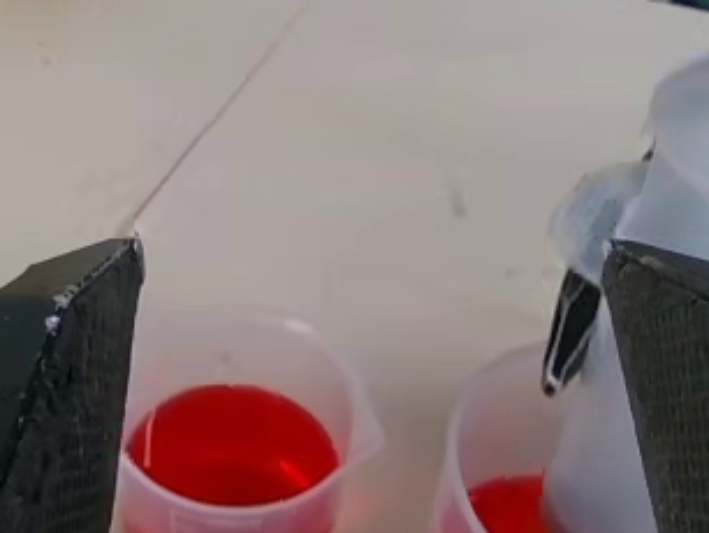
Query: Distance from camera: which is greater, point <457, 434> or point <209, 429>? Format: JSON
Result: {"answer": "point <209, 429>"}
Query: Distance from camera: which is greater, point <673, 332> or point <258, 89>? Format: JSON
Result: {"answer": "point <258, 89>"}
Query: Distance from camera: which is greater, point <198, 105> or point <12, 404>? Format: JSON
Result: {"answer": "point <198, 105>"}
Query: Find the distance between point <209, 429> and point <258, 89>. Report lengths in centimetres. Format: JSON
Result: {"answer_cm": 29.8}
Query: is the camera less than 100 cm away from point <45, 38>
Format: JSON
Result: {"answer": true}
Query: Kindly provide the distance between point <45, 38> and point <673, 332>. Report lengths in centimetres. Format: JSON
Result: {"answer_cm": 53.8}
